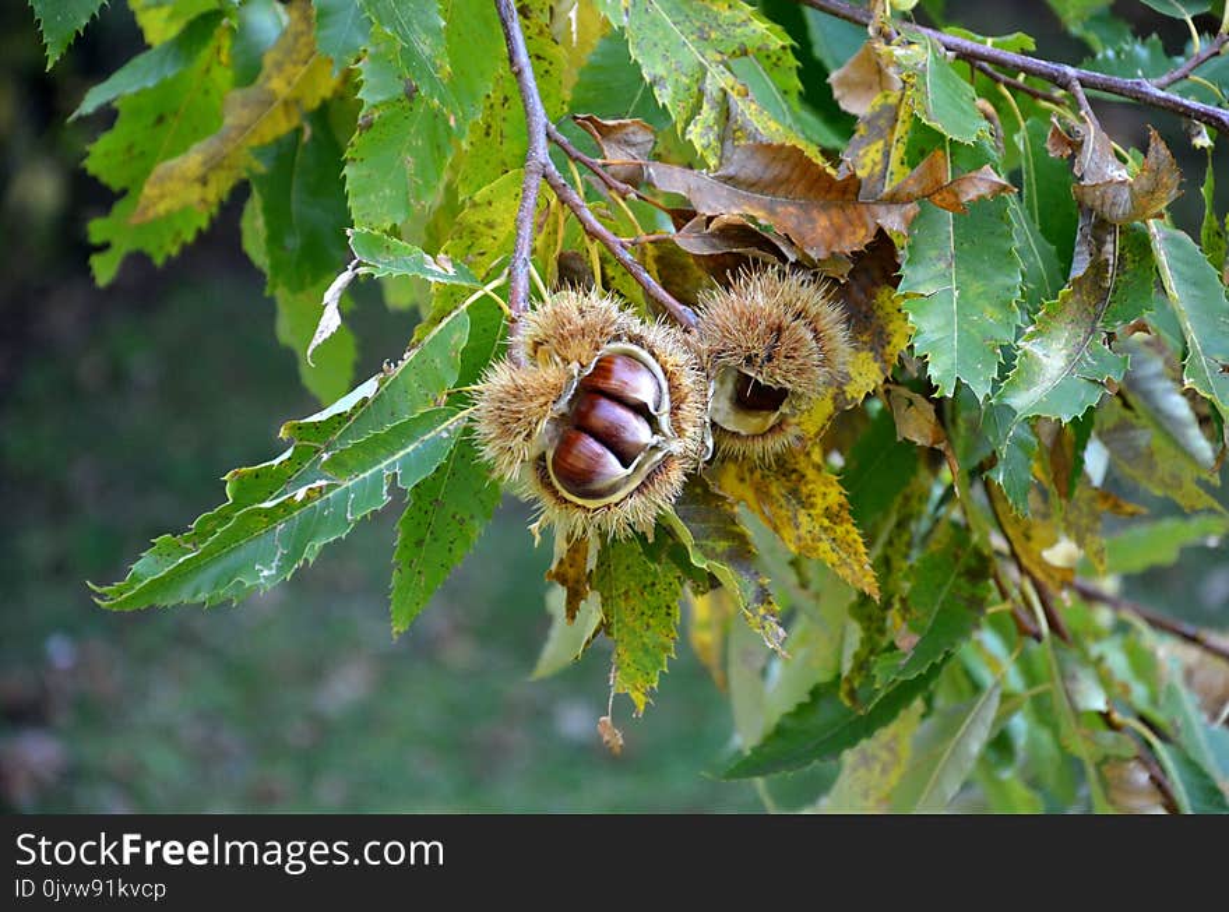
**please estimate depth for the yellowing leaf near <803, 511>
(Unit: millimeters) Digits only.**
692

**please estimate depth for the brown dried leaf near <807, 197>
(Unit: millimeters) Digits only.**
665

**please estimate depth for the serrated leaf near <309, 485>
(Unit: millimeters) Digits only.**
631

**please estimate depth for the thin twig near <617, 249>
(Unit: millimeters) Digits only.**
646

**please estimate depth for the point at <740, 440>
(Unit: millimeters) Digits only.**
674

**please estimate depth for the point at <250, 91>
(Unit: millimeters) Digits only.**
830

